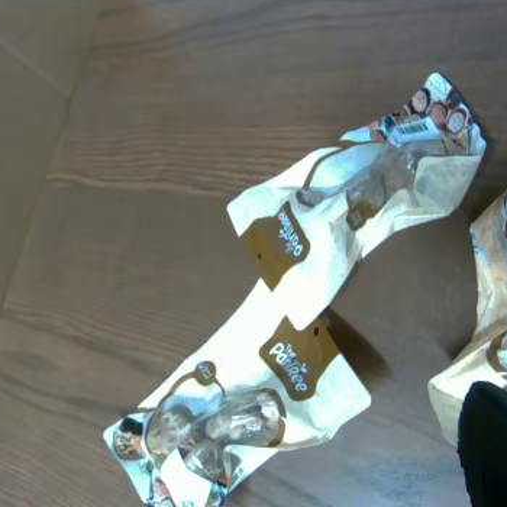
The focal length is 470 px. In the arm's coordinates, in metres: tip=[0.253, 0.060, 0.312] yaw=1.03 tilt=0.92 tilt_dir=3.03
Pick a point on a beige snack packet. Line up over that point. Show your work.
Beige snack packet: pixel (374, 186)
Spot straight below the gripper: (387, 418)
Gap right in the picture: about 0.017 m, after correcting for the viewing angle (in raw pixels, the point is left of the landing spot)
Gap up in the picture: about 0.182 m
Picture right, in the arm's axes = (cos(yaw), sin(yaw)) = (cos(1.03), sin(1.03)) = (0.515, 0.857)
Picture up, in the arm's axes = (-sin(yaw), cos(yaw)) = (-0.857, 0.515)
Move = gap right * picture right + gap up * picture up = 0.017 * (0.515, 0.857) + 0.182 * (-0.857, 0.515) = (-0.147, 0.108) m
Goal = tip + move = (0.253, 0.060) + (-0.147, 0.108) = (0.106, 0.168) m
Length of the move = sqrt((-0.147)^2 + 0.108^2) = 0.182 m
Already lined up (within 0.02 m)? 0.182 >= 0.02, so no
